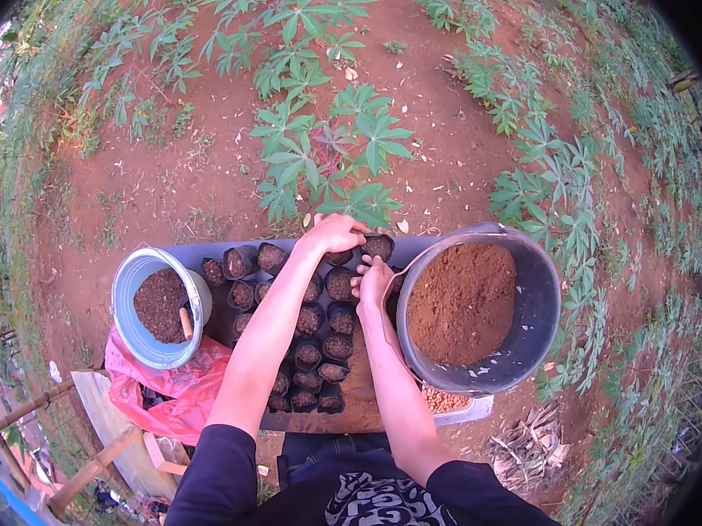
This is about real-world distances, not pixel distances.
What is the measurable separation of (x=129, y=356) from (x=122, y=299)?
143mm

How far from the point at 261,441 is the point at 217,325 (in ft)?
3.964

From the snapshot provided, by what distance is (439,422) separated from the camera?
1.966 feet

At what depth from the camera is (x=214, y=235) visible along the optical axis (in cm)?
129.9

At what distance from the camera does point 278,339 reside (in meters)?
0.348

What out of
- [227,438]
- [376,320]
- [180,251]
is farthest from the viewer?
[180,251]

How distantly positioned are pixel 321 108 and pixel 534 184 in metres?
1.141

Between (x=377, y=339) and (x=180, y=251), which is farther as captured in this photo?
(x=180, y=251)

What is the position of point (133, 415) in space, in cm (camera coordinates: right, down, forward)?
(-57.1, 40.5, 45.1)

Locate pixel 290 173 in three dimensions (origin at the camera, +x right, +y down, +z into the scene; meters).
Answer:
(-0.174, -0.265, 0.753)

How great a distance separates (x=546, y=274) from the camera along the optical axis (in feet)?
1.325

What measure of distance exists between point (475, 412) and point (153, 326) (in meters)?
0.860

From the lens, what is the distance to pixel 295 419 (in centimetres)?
59.5

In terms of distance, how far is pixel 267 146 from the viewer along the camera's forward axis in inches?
32.87

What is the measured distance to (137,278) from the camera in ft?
1.566

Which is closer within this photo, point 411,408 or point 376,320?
point 411,408

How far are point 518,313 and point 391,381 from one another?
0.331 metres

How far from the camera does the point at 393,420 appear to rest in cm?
36.5

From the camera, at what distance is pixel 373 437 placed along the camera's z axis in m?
0.555

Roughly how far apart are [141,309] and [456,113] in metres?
1.674

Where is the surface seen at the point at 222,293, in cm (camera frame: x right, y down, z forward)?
(-30.1, 7.1, 57.8)

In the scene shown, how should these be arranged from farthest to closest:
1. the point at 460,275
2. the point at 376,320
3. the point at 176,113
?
the point at 176,113, the point at 460,275, the point at 376,320

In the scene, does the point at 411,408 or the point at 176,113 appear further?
the point at 176,113
